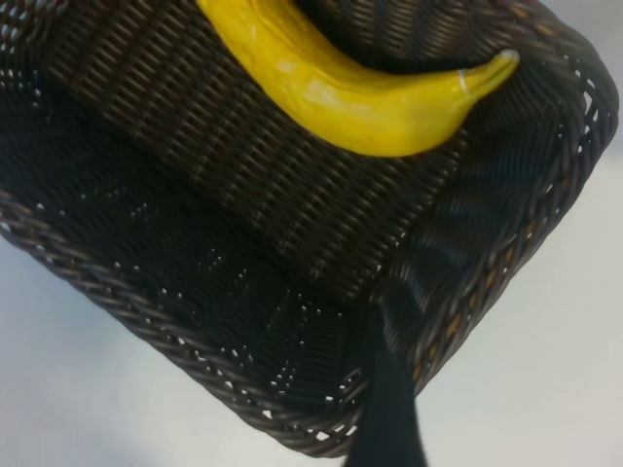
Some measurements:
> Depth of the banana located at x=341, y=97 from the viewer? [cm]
Around 24.8 cm.
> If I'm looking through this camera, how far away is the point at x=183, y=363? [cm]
Around 22.4 cm.
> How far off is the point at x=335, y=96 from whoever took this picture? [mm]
Around 249 mm.
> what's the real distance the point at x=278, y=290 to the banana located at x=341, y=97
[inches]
Around 4.7 in.
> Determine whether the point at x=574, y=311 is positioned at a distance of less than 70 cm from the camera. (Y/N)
Y.
